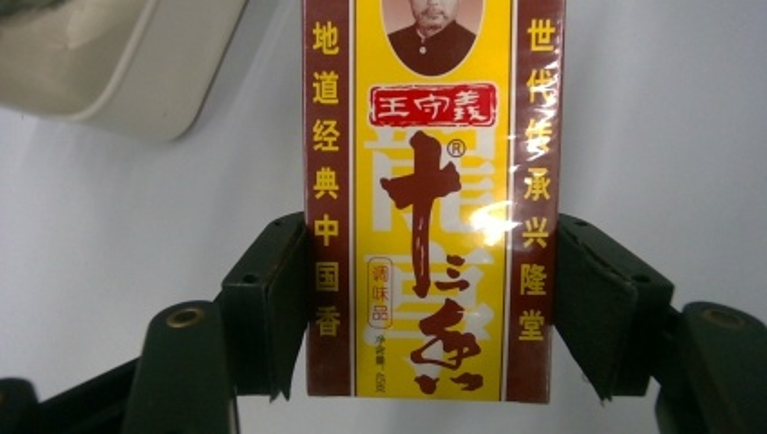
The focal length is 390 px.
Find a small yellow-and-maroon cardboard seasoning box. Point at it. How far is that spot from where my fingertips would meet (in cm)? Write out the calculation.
Where the fingertips would meet: pixel (419, 239), depth ≈ 11.2 cm
Small yellow-and-maroon cardboard seasoning box: pixel (433, 73), depth ≈ 7.8 cm
Forward = object depth - fingertip depth = 7.8 - 11.2 = -3.4 cm
Right of the fingertips ≈ 0.0 cm
Down from the fingertips ≈ -3.5 cm
Total distance = √(forward² + right² + down²) = √((-3.4)² + 0.0² + (-3.5)²) = 4.9 cm
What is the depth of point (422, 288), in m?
0.08
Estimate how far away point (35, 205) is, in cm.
23.6
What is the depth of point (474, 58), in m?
0.08
